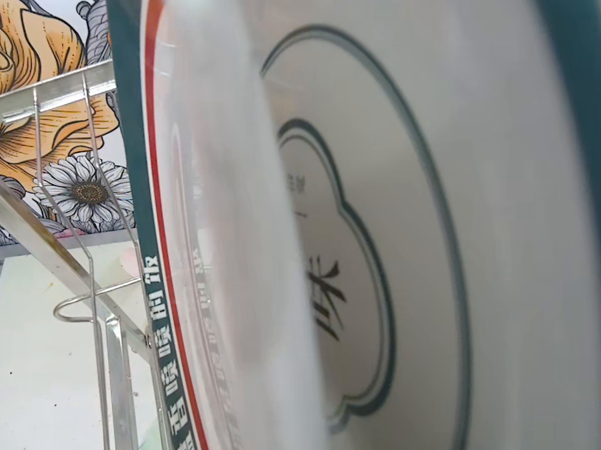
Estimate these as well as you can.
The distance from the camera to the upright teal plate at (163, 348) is 0.146 metres.
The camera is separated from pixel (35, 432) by 0.401 metres.
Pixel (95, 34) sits 0.345 metres from the camera.
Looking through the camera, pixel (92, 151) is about 0.443 metres away.
